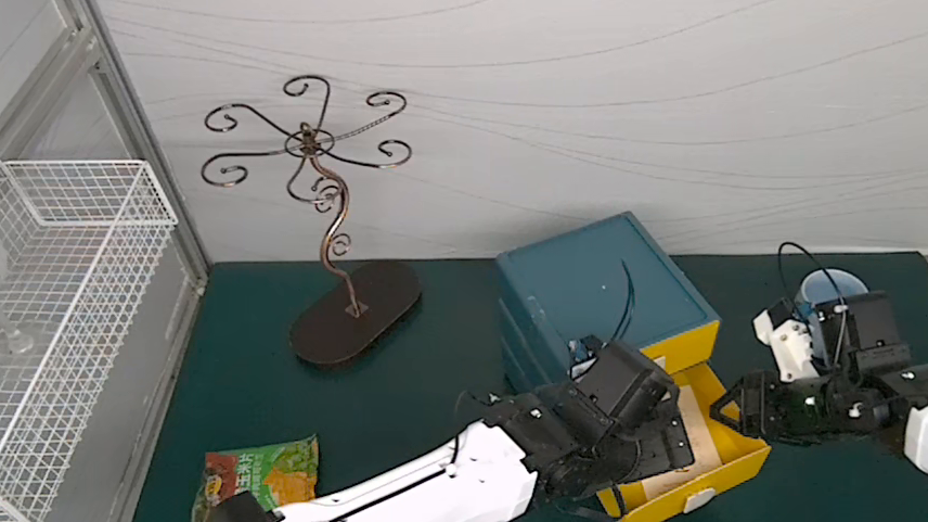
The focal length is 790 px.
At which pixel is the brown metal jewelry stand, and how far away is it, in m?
(346, 327), 1.130 m
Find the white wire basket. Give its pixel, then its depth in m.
(17, 307), 0.680 m
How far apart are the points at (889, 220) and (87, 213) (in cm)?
108.1
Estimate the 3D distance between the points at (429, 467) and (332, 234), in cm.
57.1
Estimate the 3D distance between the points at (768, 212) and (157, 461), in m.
0.926
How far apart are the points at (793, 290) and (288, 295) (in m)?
0.733
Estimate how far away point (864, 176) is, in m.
1.179
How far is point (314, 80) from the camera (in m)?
0.990
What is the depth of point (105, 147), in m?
1.015
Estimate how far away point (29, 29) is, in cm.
86.6
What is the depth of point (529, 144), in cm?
113.4
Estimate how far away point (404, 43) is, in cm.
98.9
